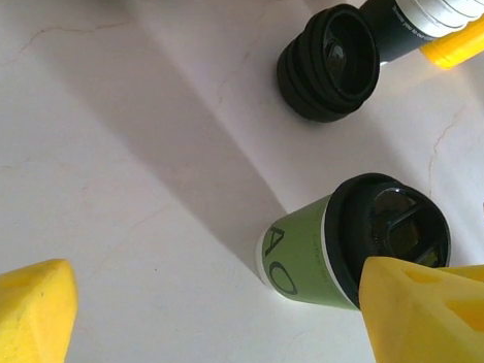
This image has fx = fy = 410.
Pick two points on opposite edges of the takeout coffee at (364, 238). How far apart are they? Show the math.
Real span ≈ 12.7 cm
Edges: (270, 284), (435, 204)
Apparent span = sqrt((435 - 270)^2 + (284 - 204)^2) = 183 px
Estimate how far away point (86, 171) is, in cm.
29.2
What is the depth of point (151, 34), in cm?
36.0
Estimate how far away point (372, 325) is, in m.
0.089
